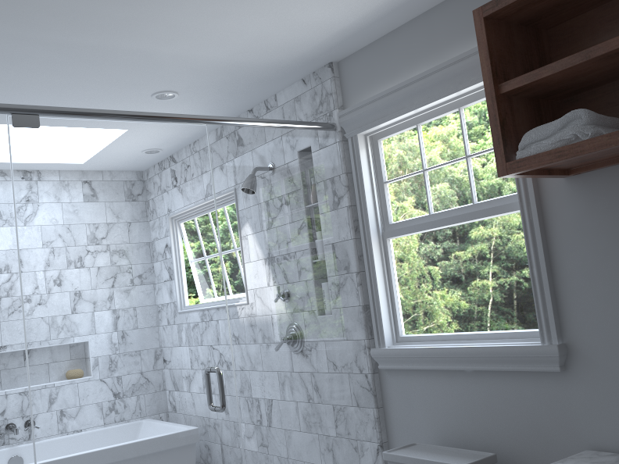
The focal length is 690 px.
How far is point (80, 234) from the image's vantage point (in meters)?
7.12

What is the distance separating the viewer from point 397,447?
116 inches

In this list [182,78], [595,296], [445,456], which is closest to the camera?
[595,296]

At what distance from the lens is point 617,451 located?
236 cm

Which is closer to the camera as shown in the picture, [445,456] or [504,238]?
[445,456]

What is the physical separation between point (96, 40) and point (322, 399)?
3.85 meters

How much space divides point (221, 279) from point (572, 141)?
5.20 meters

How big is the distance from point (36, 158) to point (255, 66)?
4678mm

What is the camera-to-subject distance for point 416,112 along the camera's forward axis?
305 centimetres

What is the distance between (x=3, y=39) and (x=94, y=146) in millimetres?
4855

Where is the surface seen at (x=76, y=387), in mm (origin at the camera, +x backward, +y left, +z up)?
(-6209, 2113, -1405)

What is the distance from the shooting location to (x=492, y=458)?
264 cm

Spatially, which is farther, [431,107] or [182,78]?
[182,78]

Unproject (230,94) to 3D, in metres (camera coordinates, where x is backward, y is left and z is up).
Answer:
(-3.75, 0.43, 0.75)

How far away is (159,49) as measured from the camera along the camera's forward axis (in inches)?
118

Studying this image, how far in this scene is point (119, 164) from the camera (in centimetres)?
766

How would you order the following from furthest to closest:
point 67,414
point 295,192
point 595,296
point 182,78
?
point 295,192
point 67,414
point 182,78
point 595,296

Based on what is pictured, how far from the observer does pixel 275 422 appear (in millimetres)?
5803

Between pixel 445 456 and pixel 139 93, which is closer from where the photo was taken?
pixel 445 456

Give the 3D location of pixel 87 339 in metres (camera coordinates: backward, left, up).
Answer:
(-6.50, 2.11, -1.02)

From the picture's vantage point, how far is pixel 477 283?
1465cm

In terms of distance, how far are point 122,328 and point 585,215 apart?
5232mm

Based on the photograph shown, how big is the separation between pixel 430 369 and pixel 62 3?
2.09 metres
